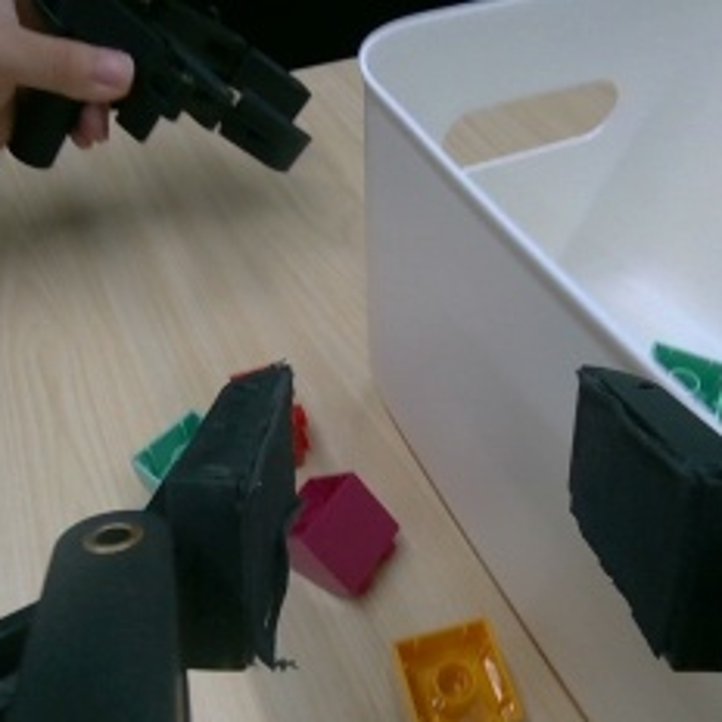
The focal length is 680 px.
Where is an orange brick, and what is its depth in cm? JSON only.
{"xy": [462, 683], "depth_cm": 21.0}
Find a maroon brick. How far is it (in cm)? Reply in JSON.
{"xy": [340, 530], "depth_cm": 23.1}
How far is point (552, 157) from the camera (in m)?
0.281
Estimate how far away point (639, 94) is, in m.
0.278
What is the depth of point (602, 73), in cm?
26.2
